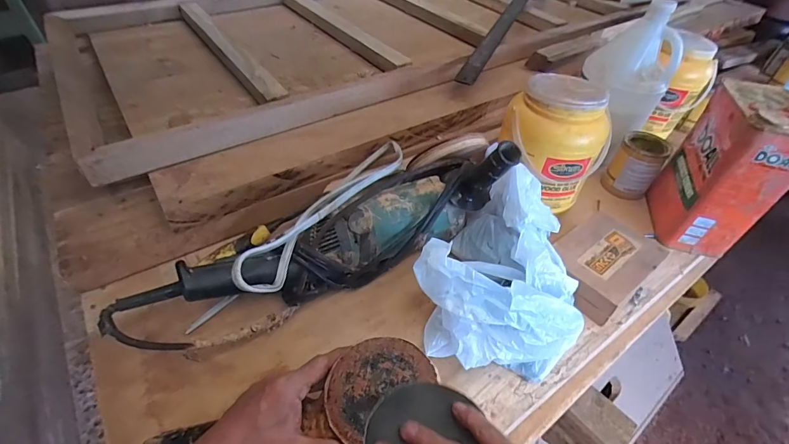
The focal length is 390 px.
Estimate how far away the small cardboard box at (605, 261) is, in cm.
61.1
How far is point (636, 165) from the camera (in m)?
0.709
